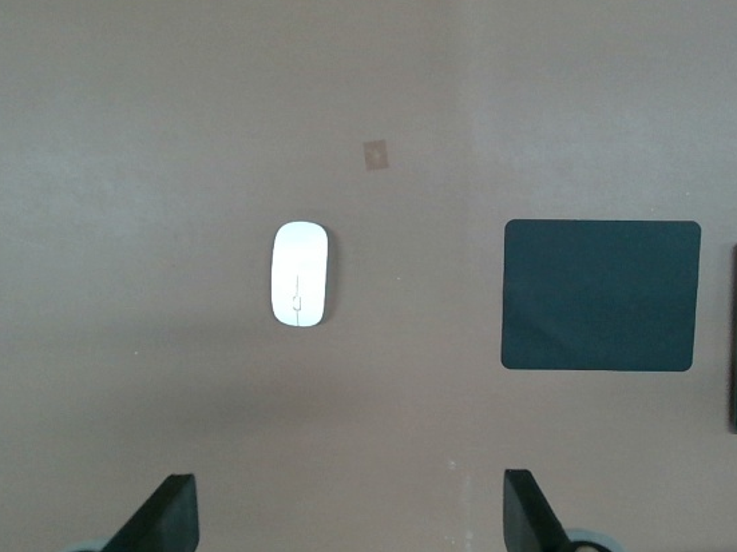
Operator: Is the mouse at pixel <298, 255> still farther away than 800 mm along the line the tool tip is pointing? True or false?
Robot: False
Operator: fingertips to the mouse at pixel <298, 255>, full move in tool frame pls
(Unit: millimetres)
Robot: Left by 82 mm, then up by 59 mm, then forward by 394 mm
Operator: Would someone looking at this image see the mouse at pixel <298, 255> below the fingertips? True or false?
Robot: False
